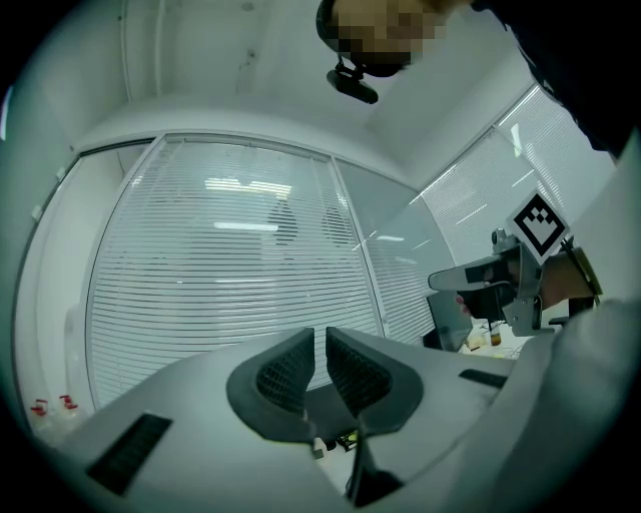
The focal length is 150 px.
[request] What's the depth to the spot at <433, 204>? Use a full sentence.
[reply] Along the camera's viewing axis, the spot at <433, 204> is 160.4 centimetres out.
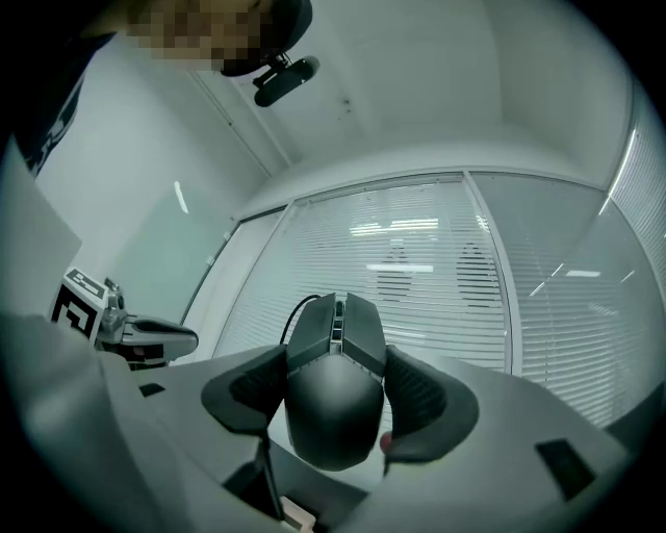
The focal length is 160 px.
[request] What's the depth to the spot at <283, 240>? Use a full sentence.
[reply] Along the camera's viewing axis, the spot at <283, 240> is 107.4 centimetres out.
